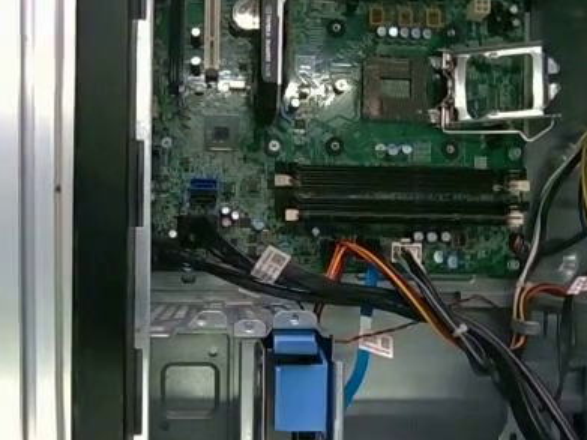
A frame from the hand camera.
| pixel (x=470, y=416) → pixel (x=433, y=24) length (centimetres) | 26 |
| pixel (x=75, y=143) compared to pixel (x=221, y=418), nearer | pixel (x=75, y=143) |
| pixel (x=470, y=416) depth estimate (centimetres) | 40 |
| range to pixel (x=433, y=24) (centimetres) | 39 |
| distance camera to pixel (x=556, y=32) (centimetres) | 38 |
| pixel (x=296, y=241) z-depth (centimetres) | 37 |
| 3D dist pixel (x=556, y=32) to pixel (x=221, y=418) (centimetres) | 32 |
